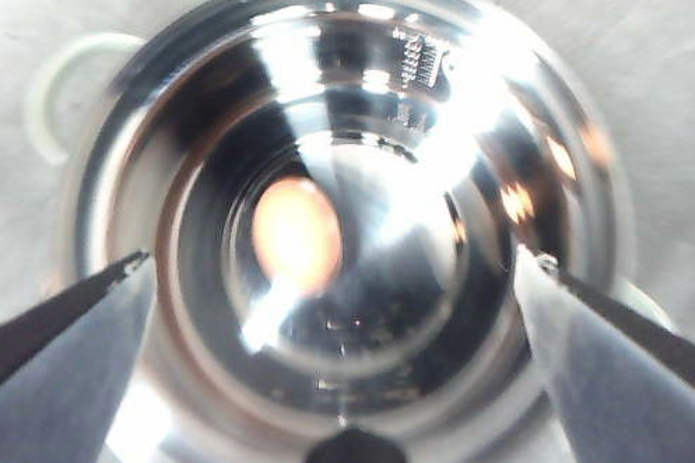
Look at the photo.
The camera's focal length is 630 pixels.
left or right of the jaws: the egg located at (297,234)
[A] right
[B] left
[B]
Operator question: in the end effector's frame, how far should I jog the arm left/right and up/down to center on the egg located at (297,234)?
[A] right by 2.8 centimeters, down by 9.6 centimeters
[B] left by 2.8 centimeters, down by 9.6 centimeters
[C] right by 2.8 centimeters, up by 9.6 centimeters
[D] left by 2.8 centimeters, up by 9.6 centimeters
[B]
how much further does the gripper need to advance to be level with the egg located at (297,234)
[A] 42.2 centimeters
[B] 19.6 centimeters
[B]
